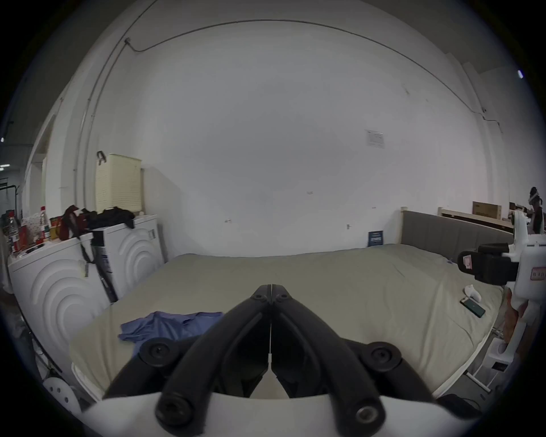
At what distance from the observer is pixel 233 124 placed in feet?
3.67

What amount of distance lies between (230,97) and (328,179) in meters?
1.08

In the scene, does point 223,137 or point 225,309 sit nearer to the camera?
point 225,309

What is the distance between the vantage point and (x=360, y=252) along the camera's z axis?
3.732 ft

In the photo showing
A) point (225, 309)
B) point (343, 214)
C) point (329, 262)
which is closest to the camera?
point (225, 309)

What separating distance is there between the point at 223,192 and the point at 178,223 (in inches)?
19.00

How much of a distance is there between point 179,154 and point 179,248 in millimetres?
805

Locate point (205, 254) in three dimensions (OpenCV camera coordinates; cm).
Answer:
(-57.1, 29.6, 125.7)

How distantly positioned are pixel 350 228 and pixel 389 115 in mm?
1274

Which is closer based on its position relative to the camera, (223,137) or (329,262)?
(329,262)

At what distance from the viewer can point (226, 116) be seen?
1.10 m

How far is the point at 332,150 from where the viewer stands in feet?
3.88

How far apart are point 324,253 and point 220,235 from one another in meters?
0.82

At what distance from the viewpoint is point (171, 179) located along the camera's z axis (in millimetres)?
1157

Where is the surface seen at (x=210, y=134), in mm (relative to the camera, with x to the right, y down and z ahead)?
(-500, -678, 1120)

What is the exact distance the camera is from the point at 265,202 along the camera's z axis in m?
1.22

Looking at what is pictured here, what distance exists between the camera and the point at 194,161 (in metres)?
1.15

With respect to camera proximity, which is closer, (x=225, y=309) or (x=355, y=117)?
(x=225, y=309)

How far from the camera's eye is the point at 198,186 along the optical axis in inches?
46.38

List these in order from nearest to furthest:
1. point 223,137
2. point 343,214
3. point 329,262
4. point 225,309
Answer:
point 225,309 → point 329,262 → point 223,137 → point 343,214

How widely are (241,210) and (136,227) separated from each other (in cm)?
78.9

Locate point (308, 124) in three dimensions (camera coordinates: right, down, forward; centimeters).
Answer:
(28.2, -76.4, 114.4)

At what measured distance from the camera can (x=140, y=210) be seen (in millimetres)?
1078
